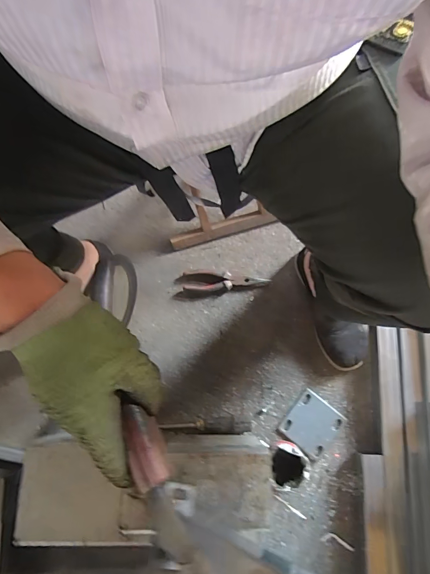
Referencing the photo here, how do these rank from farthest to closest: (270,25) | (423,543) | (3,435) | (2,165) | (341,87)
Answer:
1. (3,435)
2. (423,543)
3. (2,165)
4. (341,87)
5. (270,25)

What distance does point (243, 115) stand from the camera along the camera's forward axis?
29.4 cm

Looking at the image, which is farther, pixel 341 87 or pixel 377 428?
pixel 377 428

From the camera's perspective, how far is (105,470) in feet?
0.888

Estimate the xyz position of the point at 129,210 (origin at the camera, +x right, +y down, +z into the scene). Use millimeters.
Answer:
(-200, -175, 870)

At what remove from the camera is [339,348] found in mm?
718

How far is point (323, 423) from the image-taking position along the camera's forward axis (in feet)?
2.360

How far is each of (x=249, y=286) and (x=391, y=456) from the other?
447 mm

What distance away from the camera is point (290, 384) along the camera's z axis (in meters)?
0.747

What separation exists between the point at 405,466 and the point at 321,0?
2.461 ft

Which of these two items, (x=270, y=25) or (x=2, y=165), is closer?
(x=270, y=25)

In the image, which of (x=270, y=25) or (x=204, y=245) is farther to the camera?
(x=204, y=245)

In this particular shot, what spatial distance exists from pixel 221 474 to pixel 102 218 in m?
0.628

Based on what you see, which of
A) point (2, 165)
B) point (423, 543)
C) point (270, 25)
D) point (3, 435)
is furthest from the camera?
point (3, 435)

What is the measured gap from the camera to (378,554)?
625mm

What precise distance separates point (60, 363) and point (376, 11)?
0.273m

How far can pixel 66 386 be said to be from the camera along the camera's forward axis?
0.251m

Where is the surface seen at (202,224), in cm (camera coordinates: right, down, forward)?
(-2.6, -13.7, 82.6)

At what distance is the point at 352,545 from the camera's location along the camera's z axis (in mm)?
652

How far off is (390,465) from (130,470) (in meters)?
0.598

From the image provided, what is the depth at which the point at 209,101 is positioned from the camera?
0.280 metres

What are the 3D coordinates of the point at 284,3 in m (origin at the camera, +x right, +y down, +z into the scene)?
(0.034, -0.137, 0.184)
